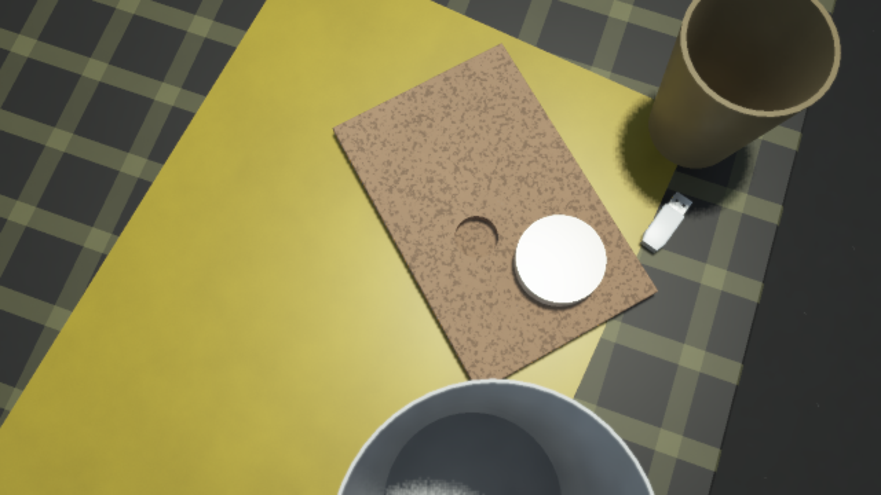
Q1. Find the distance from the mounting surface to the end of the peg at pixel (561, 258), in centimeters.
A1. 1.4 cm

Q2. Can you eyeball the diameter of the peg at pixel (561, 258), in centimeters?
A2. 5.5 cm

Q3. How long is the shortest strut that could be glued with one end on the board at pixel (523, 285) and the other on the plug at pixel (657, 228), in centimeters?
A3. 0.9 cm

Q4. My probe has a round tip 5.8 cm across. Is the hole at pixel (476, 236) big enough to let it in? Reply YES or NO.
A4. NO

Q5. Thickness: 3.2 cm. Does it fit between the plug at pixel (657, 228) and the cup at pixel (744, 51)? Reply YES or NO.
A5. NO

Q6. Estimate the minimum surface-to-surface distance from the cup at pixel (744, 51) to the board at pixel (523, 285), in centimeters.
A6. 5.3 cm

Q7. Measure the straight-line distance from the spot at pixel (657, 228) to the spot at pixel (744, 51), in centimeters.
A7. 11.9 cm

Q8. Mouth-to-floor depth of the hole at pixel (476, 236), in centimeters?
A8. 0.8 cm

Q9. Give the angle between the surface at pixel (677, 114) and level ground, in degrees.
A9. 83 degrees

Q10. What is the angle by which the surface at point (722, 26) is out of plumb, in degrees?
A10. 7 degrees

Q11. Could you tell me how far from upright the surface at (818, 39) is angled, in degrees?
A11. 7 degrees

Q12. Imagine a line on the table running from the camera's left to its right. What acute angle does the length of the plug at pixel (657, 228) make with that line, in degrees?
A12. 52 degrees

